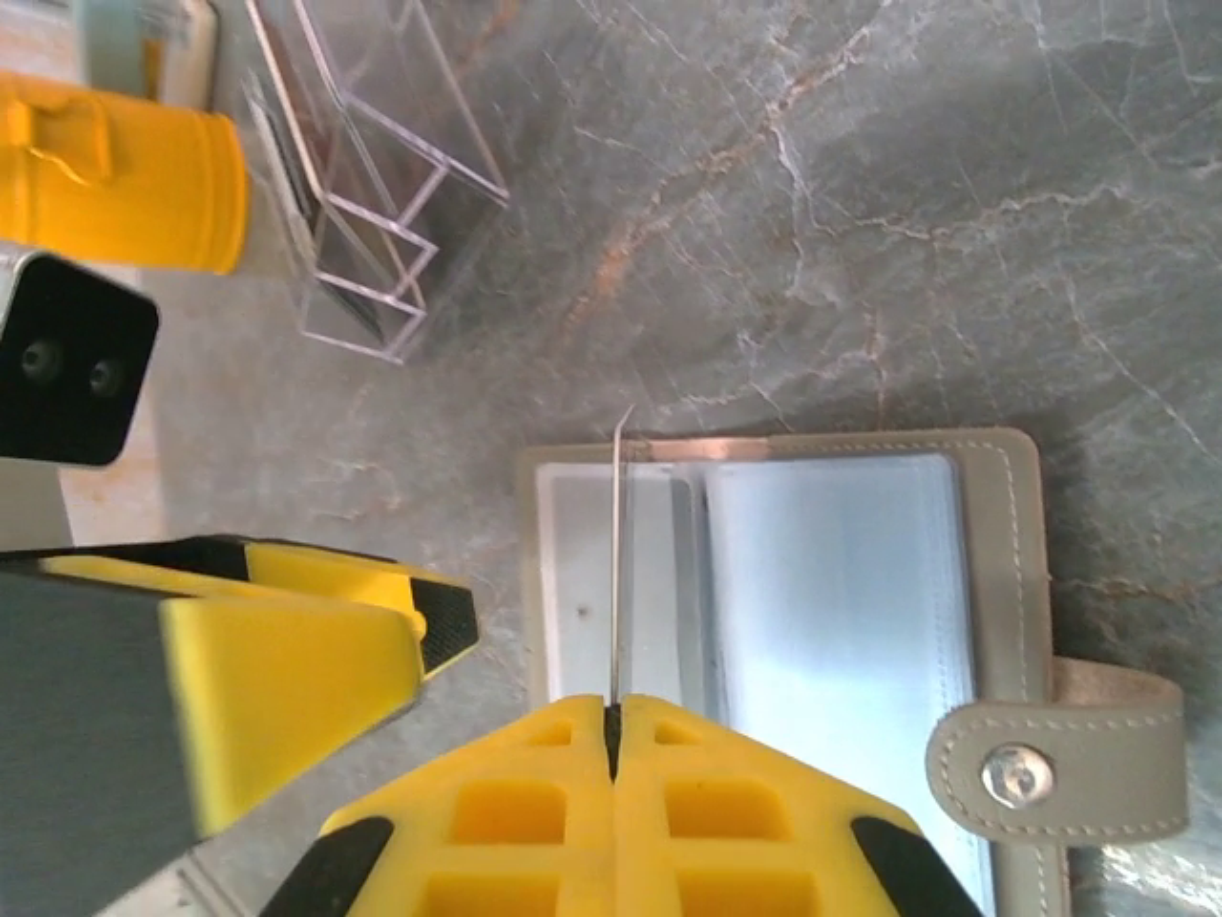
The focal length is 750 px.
**What's the grasp width for the tan strap? [centimeters]**
About 3.7 cm

**nearer the camera? the card or the tan strap**
The tan strap

